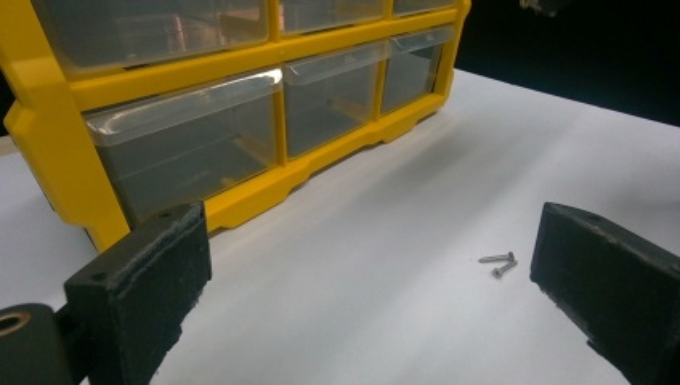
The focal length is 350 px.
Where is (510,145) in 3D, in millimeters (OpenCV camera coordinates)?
(186, -52, 379)

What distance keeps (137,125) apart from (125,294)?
0.14 metres

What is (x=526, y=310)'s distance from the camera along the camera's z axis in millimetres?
214

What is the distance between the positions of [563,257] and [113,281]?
86mm

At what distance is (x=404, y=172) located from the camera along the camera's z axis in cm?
32.7

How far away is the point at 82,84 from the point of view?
6.13 inches

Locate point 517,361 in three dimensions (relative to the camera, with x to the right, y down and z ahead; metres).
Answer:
(0.096, 0.092, 0.188)

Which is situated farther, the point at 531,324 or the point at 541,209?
the point at 541,209

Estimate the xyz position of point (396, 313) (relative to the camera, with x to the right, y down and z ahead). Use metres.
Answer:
(0.034, 0.072, 0.208)

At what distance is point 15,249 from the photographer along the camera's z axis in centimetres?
23.1

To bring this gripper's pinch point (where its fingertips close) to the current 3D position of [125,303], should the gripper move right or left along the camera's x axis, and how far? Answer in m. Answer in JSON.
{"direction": "left", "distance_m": 0.046}

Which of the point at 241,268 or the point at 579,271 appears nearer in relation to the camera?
the point at 579,271

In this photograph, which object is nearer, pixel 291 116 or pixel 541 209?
pixel 291 116

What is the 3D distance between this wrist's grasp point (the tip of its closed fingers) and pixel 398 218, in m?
0.17

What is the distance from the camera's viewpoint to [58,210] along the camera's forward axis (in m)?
0.17

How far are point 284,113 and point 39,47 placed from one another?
0.14 m

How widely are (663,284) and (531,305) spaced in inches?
6.79

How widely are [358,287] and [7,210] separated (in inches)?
10.55

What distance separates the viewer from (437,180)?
0.32 m

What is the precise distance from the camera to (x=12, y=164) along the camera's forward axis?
0.30 m

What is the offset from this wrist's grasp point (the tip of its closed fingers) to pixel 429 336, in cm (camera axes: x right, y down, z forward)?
(4.1, 7.4, 8.4)

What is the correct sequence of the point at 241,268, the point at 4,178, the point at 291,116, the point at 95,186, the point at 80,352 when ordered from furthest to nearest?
the point at 4,178 > the point at 291,116 > the point at 241,268 > the point at 95,186 > the point at 80,352

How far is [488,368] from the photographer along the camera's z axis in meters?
0.18

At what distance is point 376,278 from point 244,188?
0.12 meters

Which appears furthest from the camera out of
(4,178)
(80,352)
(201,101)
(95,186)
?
(4,178)

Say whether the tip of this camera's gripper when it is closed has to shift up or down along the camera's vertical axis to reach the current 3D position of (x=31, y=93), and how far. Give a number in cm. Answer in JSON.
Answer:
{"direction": "up", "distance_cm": 4.7}

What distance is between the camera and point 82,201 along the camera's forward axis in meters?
0.17
